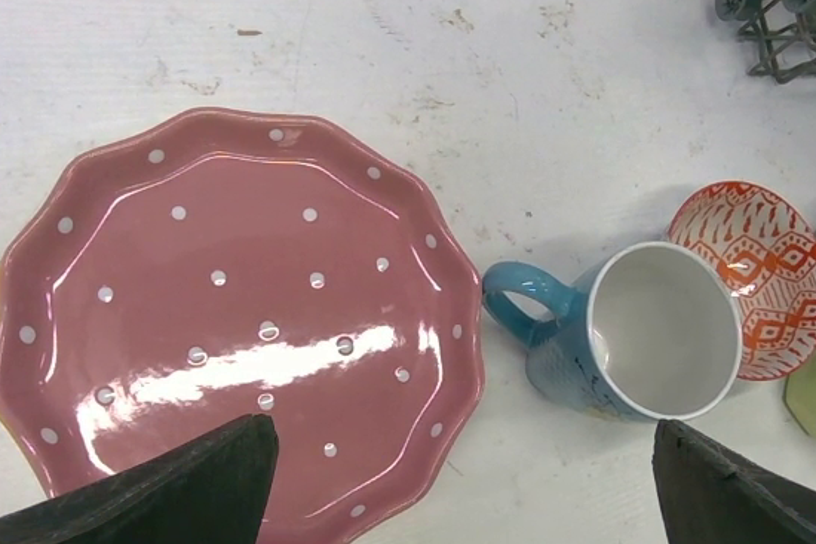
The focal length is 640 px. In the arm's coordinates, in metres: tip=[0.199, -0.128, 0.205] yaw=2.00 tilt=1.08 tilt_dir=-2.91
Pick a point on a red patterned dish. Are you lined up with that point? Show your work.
Red patterned dish: at (739, 226)
Spot straight below the gripper: (361, 442)
Gap right in the image ≈ 0.235 m
Gap up in the image ≈ 0.140 m
Image right, in the arm's axes = (cos(yaw), sin(yaw)) = (cos(2.00), sin(2.00)) = (-0.416, 0.909)
Image up, in the arm's axes = (-sin(yaw), cos(yaw)) = (-0.909, -0.416)
Move = gap right × image right + gap up × image up = 0.235 × (-0.416, 0.909) + 0.140 × (-0.909, -0.416) = (-0.225, 0.155) m
New position = tip + move = (0.199, -0.128) + (-0.225, 0.155) = (-0.026, 0.027) m
Length of the move = √((-0.225)² + 0.155²) = 0.273 m
Lined up (within 0.02 m)? 0.273 ≥ 0.02, so no
